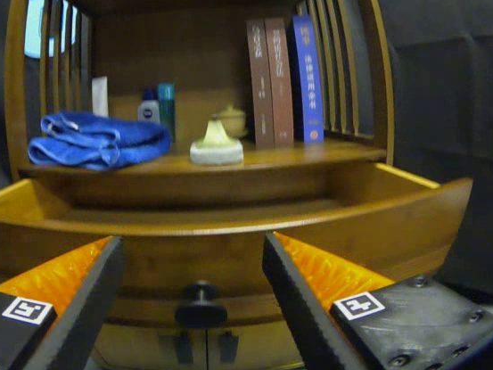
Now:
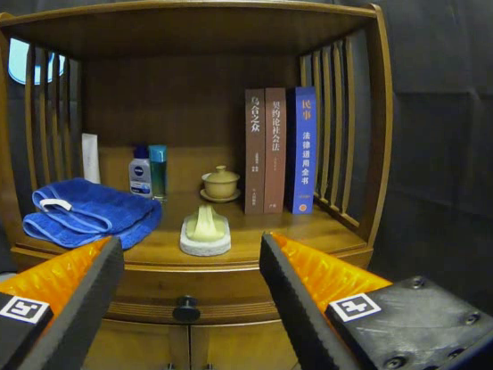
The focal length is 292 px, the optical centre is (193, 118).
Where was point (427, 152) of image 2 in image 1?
[433, 101]
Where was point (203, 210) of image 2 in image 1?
[212, 124]
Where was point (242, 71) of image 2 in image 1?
[243, 20]
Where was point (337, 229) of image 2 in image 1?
[352, 146]
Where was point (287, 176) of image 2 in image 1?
[294, 103]
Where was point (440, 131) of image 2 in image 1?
[443, 79]
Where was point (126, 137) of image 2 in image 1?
[135, 87]
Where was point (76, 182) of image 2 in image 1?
[85, 114]
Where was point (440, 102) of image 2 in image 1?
[438, 51]
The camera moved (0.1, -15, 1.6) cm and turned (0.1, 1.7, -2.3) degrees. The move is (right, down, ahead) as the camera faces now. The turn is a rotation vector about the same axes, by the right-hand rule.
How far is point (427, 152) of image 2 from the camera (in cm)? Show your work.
Same point in image 1: (433, 101)
Lens distortion: too large to triangulate
Depth by eye ≈ 68.6 cm
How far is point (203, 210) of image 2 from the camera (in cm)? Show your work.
Same point in image 1: (212, 124)
Lens distortion: too large to triangulate
Depth by eye ≈ 42.1 cm
